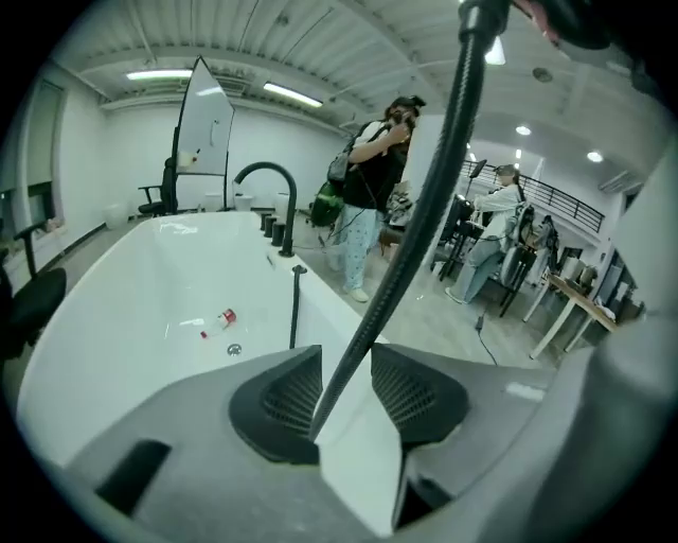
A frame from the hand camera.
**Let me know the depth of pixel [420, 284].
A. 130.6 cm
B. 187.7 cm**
B

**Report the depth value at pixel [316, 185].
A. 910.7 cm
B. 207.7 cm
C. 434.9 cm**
C

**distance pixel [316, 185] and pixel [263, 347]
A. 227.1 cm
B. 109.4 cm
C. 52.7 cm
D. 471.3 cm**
D

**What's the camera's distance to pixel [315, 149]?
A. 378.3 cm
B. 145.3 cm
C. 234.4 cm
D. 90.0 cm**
A

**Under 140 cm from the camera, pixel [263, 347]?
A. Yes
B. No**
A

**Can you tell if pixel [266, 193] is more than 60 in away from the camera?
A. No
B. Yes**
B

